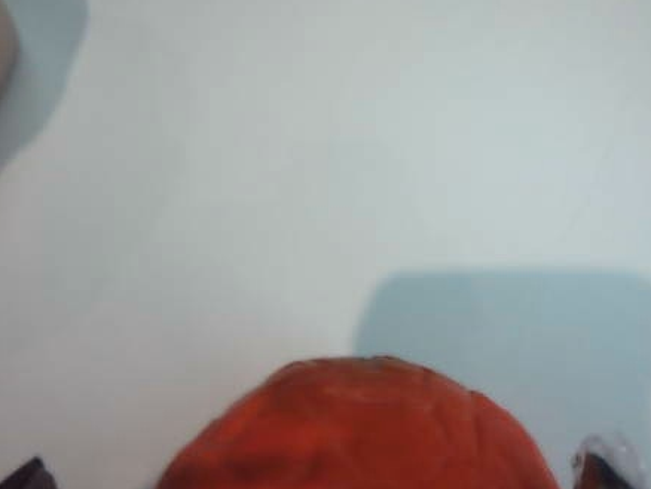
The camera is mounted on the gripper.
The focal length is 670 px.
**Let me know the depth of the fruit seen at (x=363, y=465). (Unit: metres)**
About 0.096 metres

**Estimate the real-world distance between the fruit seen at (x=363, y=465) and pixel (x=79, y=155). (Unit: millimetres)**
About 157 millimetres

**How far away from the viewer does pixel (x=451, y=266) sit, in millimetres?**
About 179 millimetres

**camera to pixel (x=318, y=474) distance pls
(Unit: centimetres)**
About 9.5 centimetres

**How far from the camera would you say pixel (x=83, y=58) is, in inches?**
About 9.1 inches

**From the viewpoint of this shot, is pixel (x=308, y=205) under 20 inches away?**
Yes

